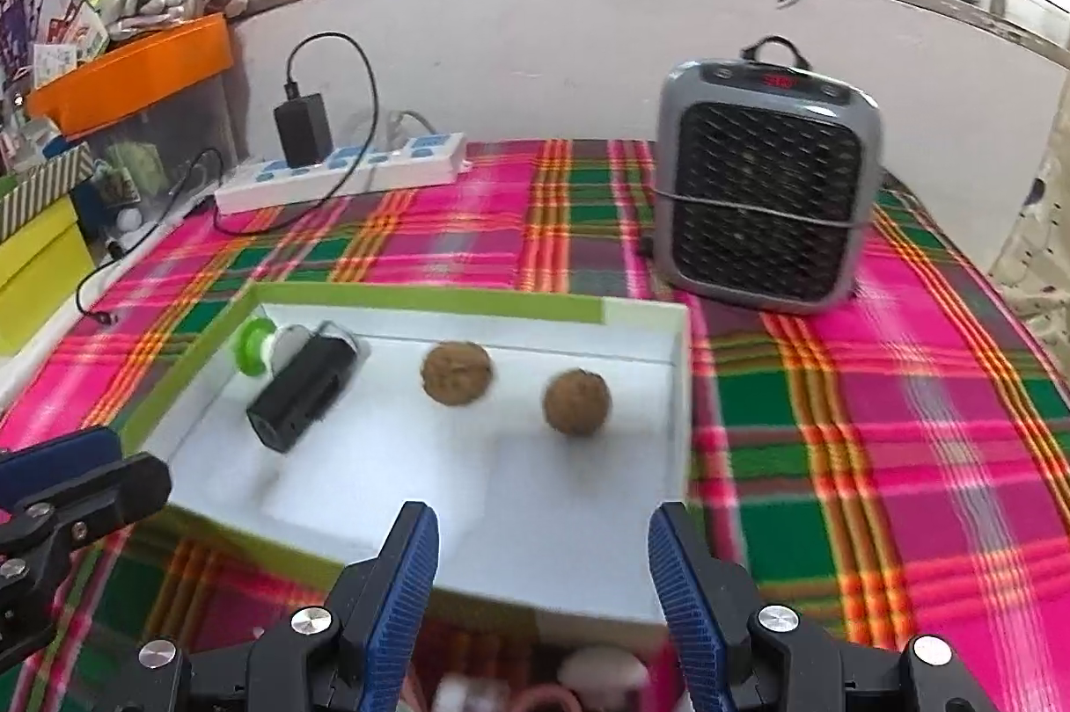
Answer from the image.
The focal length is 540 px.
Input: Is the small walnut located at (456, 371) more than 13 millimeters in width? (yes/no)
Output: yes
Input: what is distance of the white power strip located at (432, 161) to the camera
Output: 43.2 centimeters
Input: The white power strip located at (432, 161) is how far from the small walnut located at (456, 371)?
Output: 27.9 centimeters
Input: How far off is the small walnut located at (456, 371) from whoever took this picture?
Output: 22.9 centimeters
